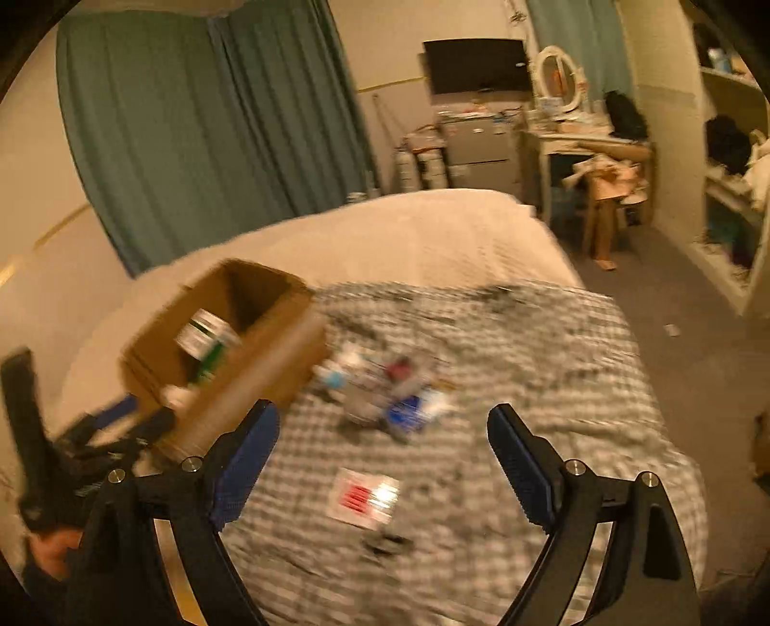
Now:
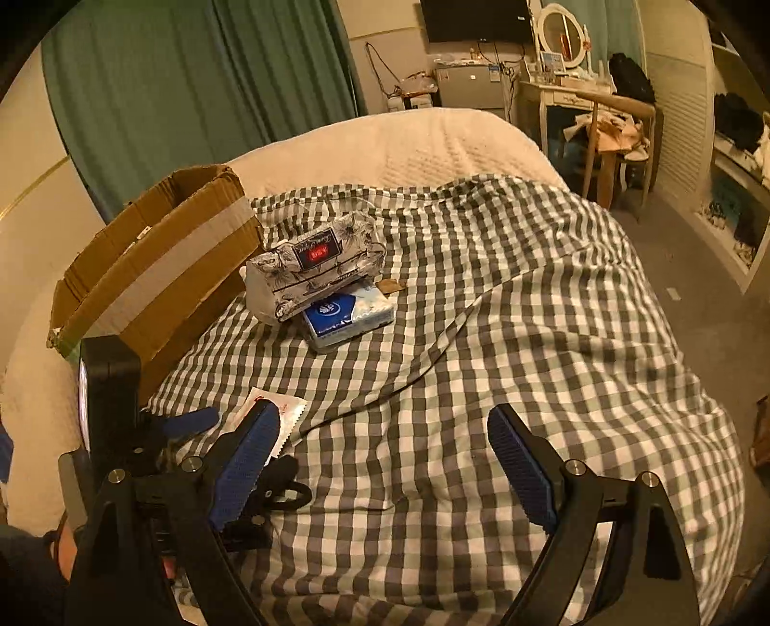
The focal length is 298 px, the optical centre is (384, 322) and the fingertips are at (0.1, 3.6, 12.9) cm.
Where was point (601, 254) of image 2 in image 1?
[602, 352]
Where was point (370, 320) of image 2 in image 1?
[432, 414]
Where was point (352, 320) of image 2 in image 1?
[418, 415]
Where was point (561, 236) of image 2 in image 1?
[573, 339]
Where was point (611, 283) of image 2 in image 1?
[607, 376]
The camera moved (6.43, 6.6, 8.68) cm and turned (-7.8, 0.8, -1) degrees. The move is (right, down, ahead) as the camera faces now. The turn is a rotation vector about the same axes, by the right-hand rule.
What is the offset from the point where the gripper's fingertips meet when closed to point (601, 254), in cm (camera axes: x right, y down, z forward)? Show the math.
Same point in image 1: (602, 352)
Lens distortion: too large to triangulate
Depth by eye ≈ 22.8 cm
Right of the camera ≈ 21.3 cm
Down from the camera ≈ -6.7 cm
From the fingertips = (right, down, depth) - fingertips = (21.3, -6.7, 22.8) - (0.1, 3.6, 12.9) = (21.2, -10.3, 9.9) cm
Would closing now pinch that exact spot? no
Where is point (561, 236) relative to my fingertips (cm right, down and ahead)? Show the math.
Same point in image 1: (573, 339)
Lens distortion: too large to triangulate
Depth by eye ≈ 24.9 cm
Right of the camera ≈ 17.7 cm
Down from the camera ≈ -8.6 cm
From the fingertips = (right, down, depth) - fingertips = (17.7, -8.6, 24.9) - (0.1, 3.6, 12.9) = (17.6, -12.2, 12.0) cm
Would closing now pinch that exact spot? no
